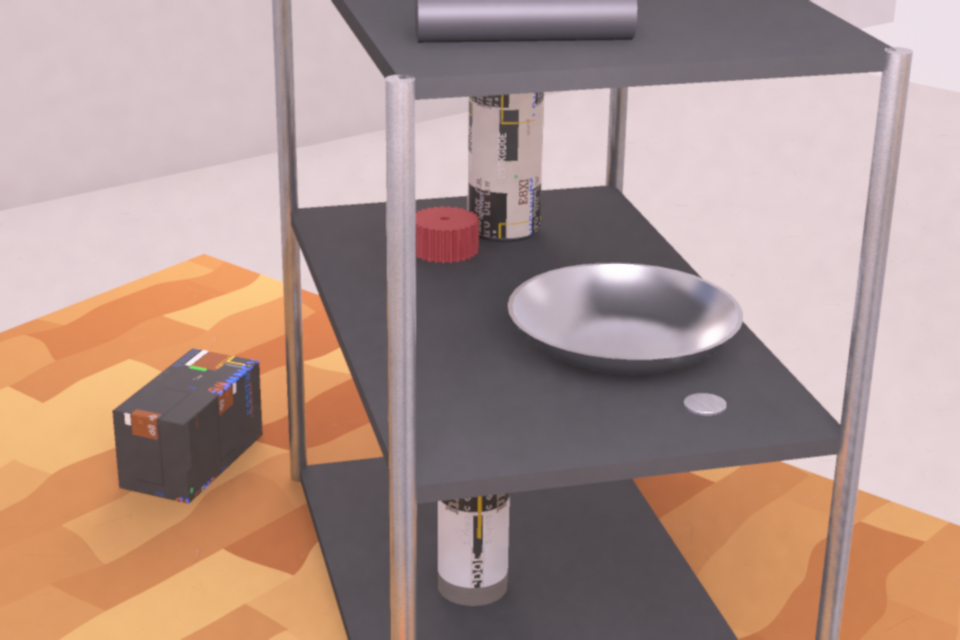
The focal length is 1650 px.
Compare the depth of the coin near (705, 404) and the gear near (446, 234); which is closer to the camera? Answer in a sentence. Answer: In the comparison between the coin near (705, 404) and the gear near (446, 234), the closer to the camera is the coin.
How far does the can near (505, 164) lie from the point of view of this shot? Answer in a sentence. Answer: Measured from the camera, the can near (505, 164) is 45 inches away.
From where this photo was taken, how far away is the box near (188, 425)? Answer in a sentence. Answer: The camera sees the box near (188, 425) at a depth of 50 inches.
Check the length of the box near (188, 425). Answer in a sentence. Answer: The length of the box near (188, 425) is about 6 inches.
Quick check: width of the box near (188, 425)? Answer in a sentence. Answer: Side to side, the width of the box near (188, 425) is about 4 inches.
